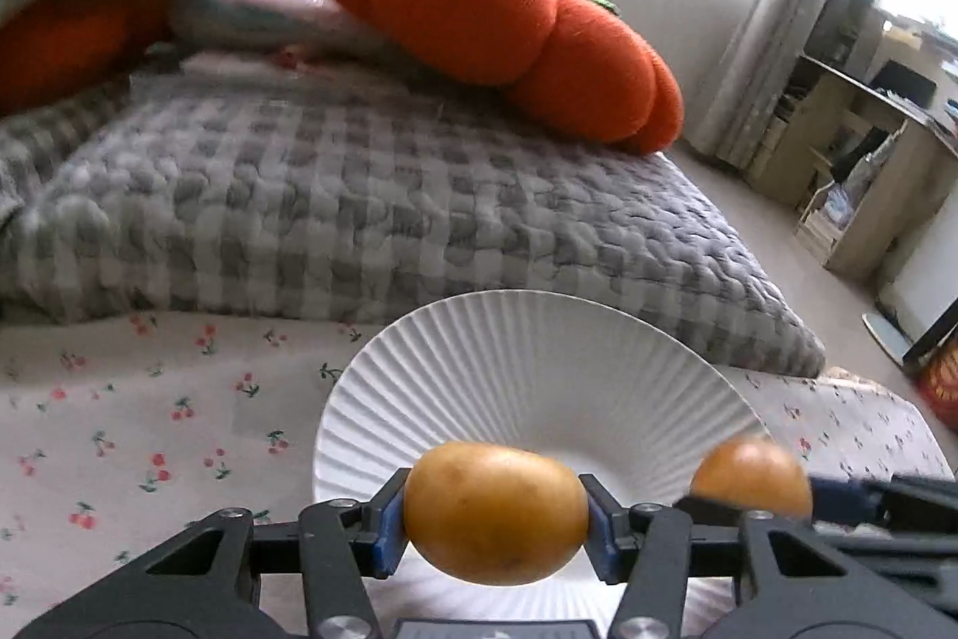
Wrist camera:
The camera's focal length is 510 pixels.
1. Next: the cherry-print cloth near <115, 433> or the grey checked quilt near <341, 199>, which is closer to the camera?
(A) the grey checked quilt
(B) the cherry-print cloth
B
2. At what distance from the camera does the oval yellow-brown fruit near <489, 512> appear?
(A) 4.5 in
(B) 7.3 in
A
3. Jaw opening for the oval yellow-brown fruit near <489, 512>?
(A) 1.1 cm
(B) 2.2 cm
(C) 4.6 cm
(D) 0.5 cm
C
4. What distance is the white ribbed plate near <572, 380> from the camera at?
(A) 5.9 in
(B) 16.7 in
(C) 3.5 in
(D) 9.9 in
D
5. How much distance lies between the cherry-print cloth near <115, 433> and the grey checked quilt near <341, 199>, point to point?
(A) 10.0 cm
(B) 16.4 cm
B
